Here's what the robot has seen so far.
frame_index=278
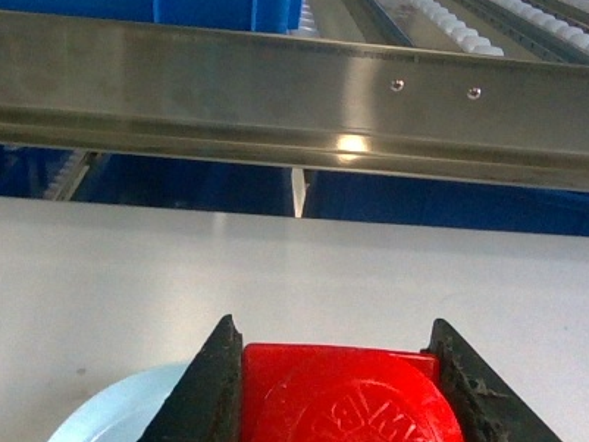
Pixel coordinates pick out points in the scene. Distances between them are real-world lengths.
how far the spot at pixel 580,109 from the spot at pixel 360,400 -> 43.2cm
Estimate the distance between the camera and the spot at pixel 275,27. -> 39.7cm
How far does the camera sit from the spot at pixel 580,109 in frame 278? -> 44.1cm
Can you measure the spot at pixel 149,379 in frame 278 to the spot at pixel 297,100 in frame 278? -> 21.3cm
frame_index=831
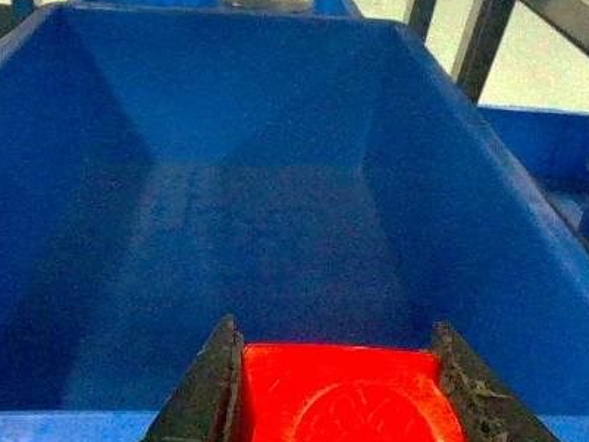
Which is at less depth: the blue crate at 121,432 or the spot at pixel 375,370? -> The spot at pixel 375,370
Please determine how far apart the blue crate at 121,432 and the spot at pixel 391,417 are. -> 12.8cm
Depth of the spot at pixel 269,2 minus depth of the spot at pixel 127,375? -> 37.6cm
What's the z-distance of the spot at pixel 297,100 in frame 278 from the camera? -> 41.8cm
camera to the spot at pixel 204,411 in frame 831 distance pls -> 7.1cm
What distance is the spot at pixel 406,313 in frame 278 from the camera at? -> 46.1cm
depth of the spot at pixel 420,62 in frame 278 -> 40.8cm
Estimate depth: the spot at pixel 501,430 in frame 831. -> 7.0cm
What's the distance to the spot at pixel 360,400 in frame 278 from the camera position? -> 7.5cm
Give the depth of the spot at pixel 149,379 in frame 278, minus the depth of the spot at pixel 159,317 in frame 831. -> -10.7cm
